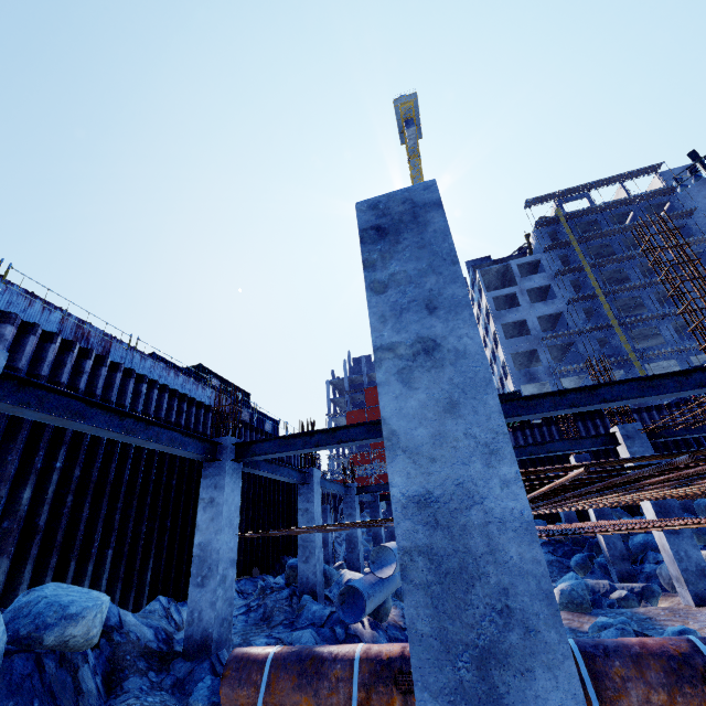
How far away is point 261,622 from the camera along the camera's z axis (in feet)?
32.8

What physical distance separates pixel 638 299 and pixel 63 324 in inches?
1876

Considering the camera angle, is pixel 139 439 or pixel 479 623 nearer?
pixel 479 623

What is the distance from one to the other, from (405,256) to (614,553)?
52.7ft

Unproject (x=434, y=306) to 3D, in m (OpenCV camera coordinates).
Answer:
(0.48, -0.28, 2.10)

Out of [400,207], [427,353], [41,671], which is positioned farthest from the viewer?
[41,671]

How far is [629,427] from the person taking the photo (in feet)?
33.1

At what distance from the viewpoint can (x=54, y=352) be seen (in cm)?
924

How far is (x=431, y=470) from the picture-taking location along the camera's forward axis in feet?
5.62

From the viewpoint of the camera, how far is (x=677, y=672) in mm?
3762

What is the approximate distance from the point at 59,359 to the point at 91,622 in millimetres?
7014

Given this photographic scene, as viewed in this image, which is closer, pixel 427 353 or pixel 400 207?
pixel 427 353

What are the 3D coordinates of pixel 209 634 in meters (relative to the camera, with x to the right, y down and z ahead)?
(-2.57, 5.03, 6.30)

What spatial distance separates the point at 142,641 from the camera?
20.7 ft

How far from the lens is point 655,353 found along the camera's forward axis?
35406mm

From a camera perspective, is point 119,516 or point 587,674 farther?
point 119,516

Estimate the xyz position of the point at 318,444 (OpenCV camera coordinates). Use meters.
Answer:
(-0.74, 1.94, 7.53)

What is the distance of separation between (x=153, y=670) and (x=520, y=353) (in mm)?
43244

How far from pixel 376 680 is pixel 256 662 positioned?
1.75 metres

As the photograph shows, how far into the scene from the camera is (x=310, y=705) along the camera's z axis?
179 inches

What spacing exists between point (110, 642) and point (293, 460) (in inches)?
627

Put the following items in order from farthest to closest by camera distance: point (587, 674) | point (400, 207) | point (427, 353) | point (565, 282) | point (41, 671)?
1. point (565, 282)
2. point (41, 671)
3. point (587, 674)
4. point (400, 207)
5. point (427, 353)

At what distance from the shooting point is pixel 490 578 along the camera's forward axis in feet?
4.83
